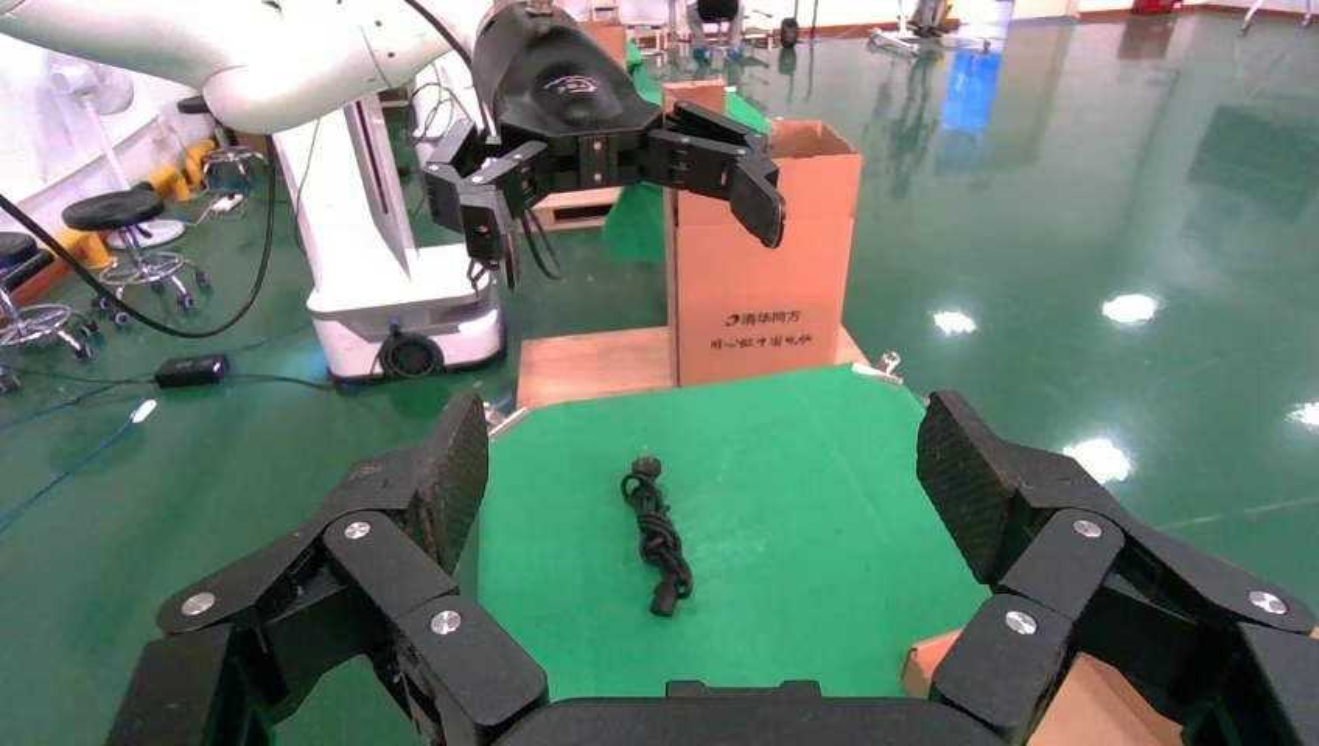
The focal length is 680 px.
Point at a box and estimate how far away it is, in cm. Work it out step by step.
Pixel: (753, 294)
Edges: (668, 256), (850, 248)
Size in pixels = sqrt((850 - 668)**2 + (256 - 248)**2) = 182 px
Actual size ~ 38.4 cm
Distance from the camera = focal length * actual size / size in pixels = 680 * 38.4 / 182 = 143.5 cm
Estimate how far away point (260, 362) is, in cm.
233.6
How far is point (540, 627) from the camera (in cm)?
64.2
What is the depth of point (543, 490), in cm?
79.6
